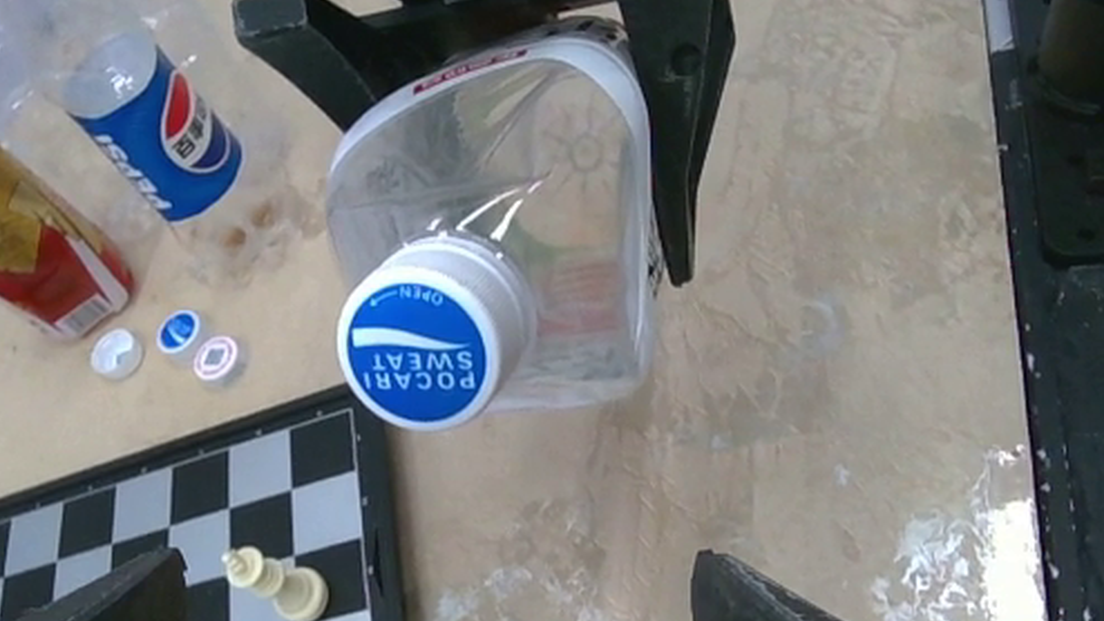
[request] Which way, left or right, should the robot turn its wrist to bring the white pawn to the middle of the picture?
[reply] left
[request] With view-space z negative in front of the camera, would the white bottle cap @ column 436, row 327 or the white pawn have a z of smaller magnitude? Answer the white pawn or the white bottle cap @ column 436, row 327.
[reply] the white bottle cap
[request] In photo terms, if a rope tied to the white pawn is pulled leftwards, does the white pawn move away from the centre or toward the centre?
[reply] away from the centre
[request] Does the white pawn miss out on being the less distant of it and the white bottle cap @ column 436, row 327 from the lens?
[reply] yes
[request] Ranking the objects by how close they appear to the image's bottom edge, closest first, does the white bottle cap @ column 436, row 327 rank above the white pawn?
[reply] no
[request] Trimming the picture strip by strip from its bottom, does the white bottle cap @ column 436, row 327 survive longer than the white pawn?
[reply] yes
